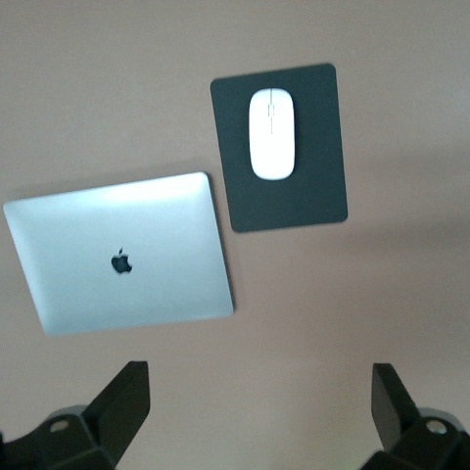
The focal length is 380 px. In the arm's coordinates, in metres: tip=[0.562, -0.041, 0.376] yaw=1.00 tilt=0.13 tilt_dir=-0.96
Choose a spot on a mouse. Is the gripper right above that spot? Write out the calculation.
Mouse: at (273, 134)
Going straight down, the gripper lands at: (290, 226)
Offset right in the picture ≈ -0.018 m
Offset up in the picture ≈ 0.125 m
Picture right, in the arm's axes = (cos(yaw), sin(yaw)) = (cos(1.00), sin(1.00)) = (0.540, 0.841)
Picture up, in the arm's axes = (-sin(yaw), cos(yaw)) = (-0.841, 0.540)
Move = offset right × picture right + offset up × picture up = -0.018 × (0.540, 0.841) + 0.125 × (-0.841, 0.540) = (-0.115, 0.052) m
Target = tip + move = (0.562, -0.041) + (-0.115, 0.052) = (0.447, 0.011) m
Distance to move = √((-0.115)² + 0.052²) = 0.126 m
Lined up (within 0.02 m)? 0.126 ≥ 0.02, so no
